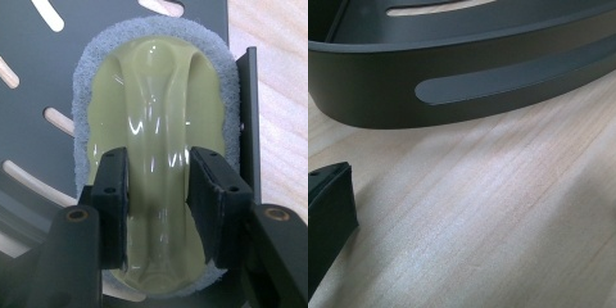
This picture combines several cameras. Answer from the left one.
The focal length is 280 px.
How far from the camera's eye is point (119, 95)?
110mm

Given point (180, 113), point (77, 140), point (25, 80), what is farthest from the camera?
point (25, 80)

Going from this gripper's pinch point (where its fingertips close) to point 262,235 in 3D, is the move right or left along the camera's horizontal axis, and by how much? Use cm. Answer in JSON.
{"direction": "right", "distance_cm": 2.4}

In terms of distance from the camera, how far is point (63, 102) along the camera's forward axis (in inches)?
6.12

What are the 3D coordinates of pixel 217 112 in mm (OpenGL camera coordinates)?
(25, 17, -115)

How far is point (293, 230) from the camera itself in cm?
6.5

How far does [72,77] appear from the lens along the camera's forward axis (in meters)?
0.154

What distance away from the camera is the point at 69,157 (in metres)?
0.158

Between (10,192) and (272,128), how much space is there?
6.10 inches

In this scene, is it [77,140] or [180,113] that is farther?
[77,140]

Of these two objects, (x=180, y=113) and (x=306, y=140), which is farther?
(x=306, y=140)

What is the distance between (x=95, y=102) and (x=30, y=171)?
0.072 meters

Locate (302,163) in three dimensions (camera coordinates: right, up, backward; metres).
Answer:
(0.082, -0.005, -0.161)

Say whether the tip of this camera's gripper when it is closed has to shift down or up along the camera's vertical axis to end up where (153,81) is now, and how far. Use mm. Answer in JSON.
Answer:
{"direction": "up", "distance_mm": 31}

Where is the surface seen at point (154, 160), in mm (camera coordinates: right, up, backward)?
(0, -2, -95)

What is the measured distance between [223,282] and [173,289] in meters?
0.040

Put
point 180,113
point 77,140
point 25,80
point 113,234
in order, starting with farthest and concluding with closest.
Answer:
point 25,80 > point 77,140 > point 180,113 > point 113,234

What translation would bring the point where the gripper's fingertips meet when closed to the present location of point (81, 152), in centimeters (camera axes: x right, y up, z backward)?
(-3.6, 0.7, -1.9)

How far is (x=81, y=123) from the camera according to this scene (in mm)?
129

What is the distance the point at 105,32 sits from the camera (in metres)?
0.126

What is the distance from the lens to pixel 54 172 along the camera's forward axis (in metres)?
0.160

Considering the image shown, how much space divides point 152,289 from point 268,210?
0.164 feet

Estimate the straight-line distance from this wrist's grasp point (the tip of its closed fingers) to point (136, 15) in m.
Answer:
0.090

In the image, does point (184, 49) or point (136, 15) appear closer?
point (184, 49)

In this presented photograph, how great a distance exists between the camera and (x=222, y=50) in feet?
0.399

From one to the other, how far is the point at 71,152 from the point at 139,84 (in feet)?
0.259
